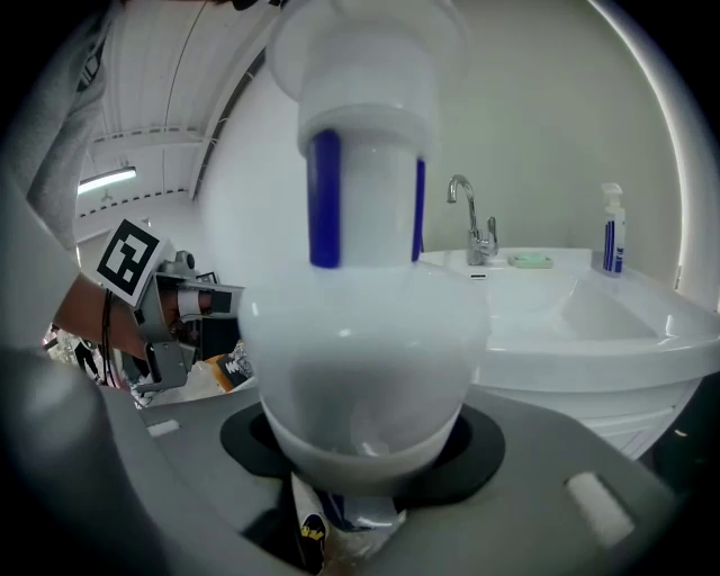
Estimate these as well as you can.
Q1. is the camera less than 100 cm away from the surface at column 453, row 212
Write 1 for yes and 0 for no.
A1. 1

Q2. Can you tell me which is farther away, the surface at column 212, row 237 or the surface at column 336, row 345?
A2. The surface at column 212, row 237.

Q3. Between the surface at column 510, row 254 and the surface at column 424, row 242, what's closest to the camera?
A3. The surface at column 510, row 254.

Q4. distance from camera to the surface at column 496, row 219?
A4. 55.3 cm.

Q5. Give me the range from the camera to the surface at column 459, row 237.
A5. 66.7 cm.

